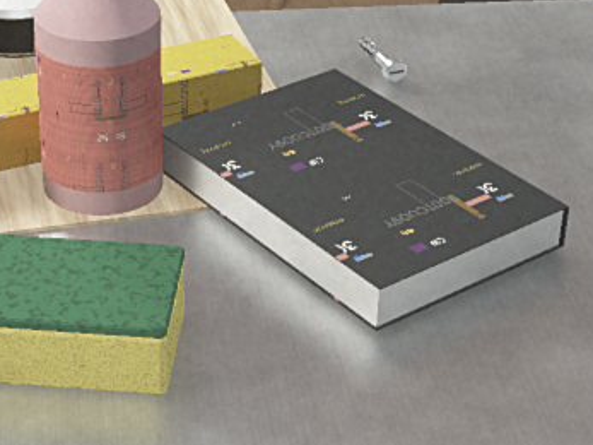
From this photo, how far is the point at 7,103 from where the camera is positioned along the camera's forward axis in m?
0.94

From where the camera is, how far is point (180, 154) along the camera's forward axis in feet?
3.06

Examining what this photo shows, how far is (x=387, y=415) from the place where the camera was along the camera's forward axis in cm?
77.5

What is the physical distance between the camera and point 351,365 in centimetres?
80.6

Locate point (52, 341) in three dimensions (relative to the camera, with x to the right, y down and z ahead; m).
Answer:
(-0.116, 0.056, 0.766)

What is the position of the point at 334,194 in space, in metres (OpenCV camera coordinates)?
(0.020, -0.015, 0.887)

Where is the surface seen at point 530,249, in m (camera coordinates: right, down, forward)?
(0.126, 0.014, 0.884)

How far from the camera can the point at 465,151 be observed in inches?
36.66

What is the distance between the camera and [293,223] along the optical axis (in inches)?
33.88

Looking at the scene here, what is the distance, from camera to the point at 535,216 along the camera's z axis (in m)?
0.88

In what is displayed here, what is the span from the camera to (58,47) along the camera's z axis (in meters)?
0.86

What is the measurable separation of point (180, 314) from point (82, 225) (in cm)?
11.6

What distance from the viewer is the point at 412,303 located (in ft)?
2.75

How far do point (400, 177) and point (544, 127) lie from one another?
153 mm
